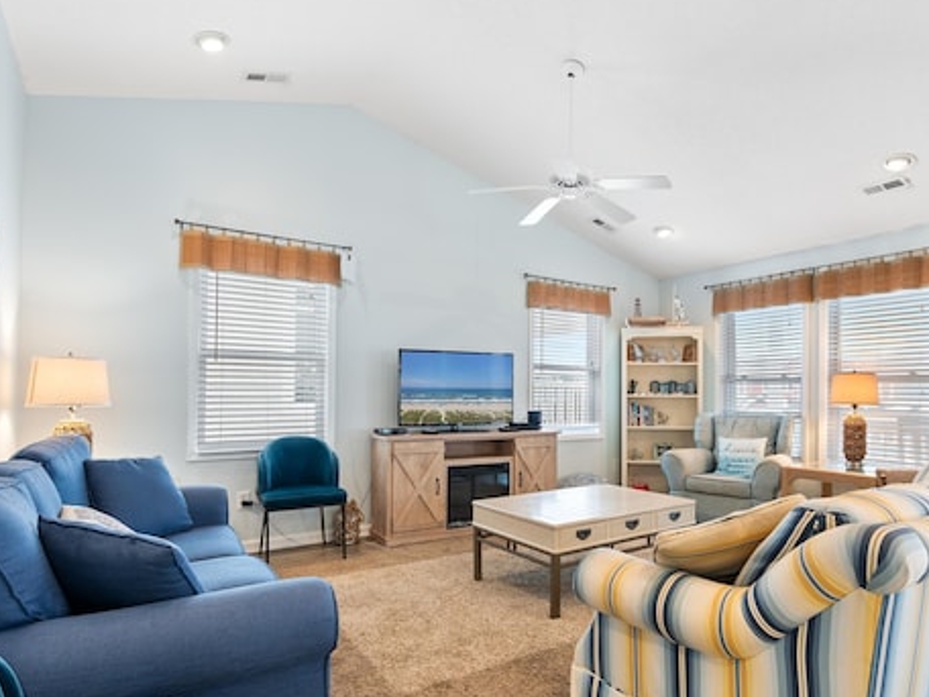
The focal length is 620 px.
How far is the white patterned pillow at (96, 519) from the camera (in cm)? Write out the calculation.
Endpoints: (59, 515), (132, 531)
Actual span ≈ 24.4 cm
Apparent span = √((132 − 59)² + (531 − 515)²) = 75 px
Depth = focal length × actual span / apparent span = 620 × 24.4 / 75 = 201.7 cm
